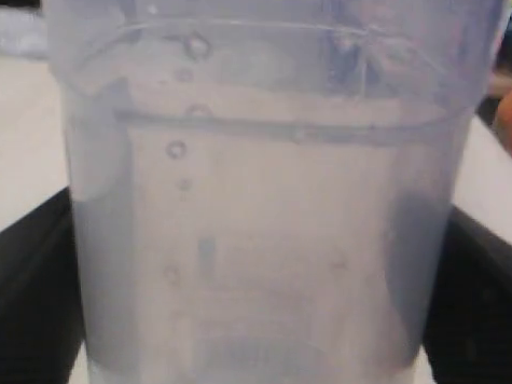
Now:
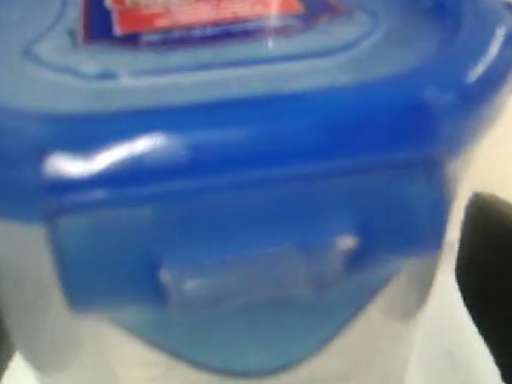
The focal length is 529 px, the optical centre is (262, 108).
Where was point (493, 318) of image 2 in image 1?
on the gripper
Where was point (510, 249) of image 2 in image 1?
on the gripper
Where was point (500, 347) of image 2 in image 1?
on the gripper
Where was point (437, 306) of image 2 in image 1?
out of view
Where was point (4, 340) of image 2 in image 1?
on the gripper
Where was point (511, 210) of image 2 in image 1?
on the gripper
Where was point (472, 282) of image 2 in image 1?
on the gripper
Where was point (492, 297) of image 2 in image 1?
on the gripper
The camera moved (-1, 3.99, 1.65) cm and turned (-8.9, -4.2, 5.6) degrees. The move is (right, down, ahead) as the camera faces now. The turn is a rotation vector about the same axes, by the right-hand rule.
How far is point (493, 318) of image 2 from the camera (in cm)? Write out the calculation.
Same point in image 1: it moves with the camera, so can't triangulate
Depth by eye ≈ 10.4 cm
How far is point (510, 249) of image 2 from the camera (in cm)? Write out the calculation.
Same point in image 1: it moves with the camera, so can't triangulate
Depth by eye ≈ 9.8 cm
